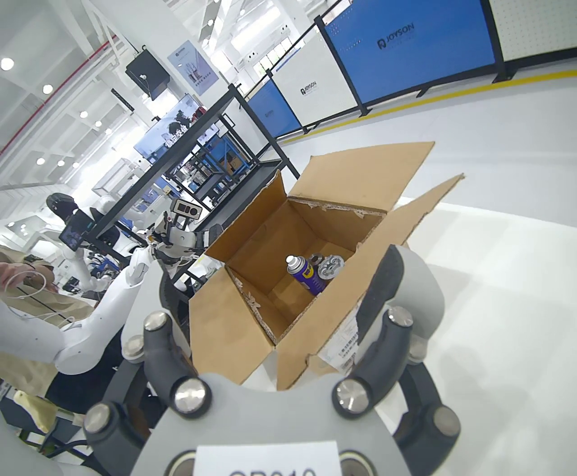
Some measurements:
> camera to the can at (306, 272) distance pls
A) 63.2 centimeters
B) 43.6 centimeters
B)
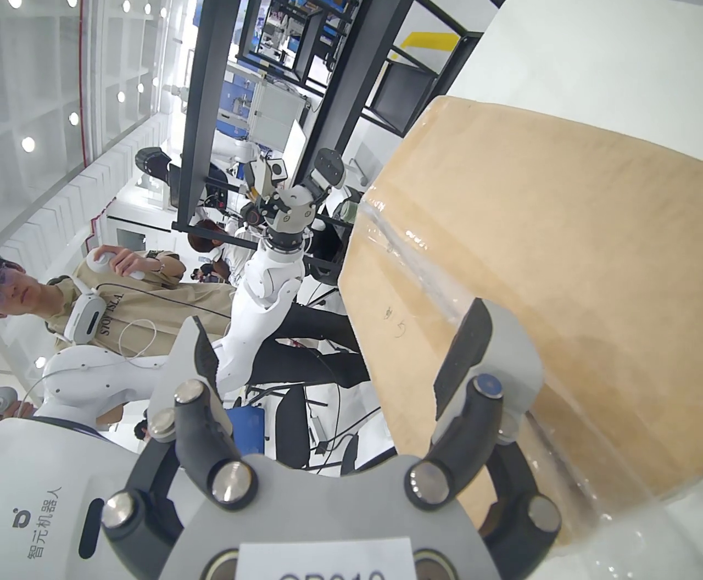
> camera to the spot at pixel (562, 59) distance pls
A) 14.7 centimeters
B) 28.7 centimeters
B)
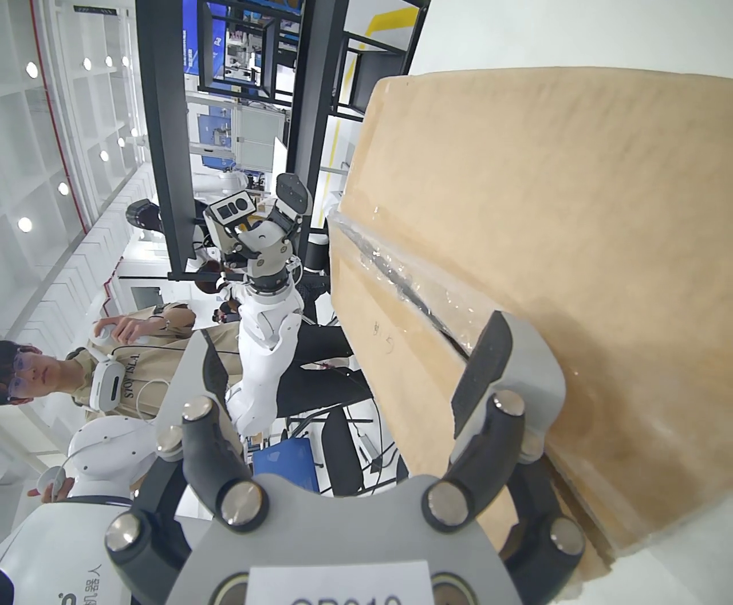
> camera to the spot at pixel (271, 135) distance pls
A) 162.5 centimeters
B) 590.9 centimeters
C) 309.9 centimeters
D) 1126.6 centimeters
C)
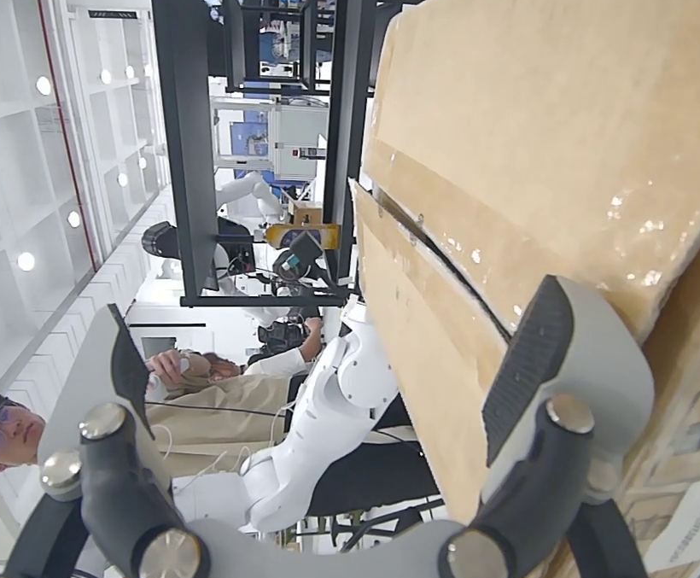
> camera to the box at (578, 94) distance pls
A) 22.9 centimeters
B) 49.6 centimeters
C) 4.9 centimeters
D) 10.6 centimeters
D)
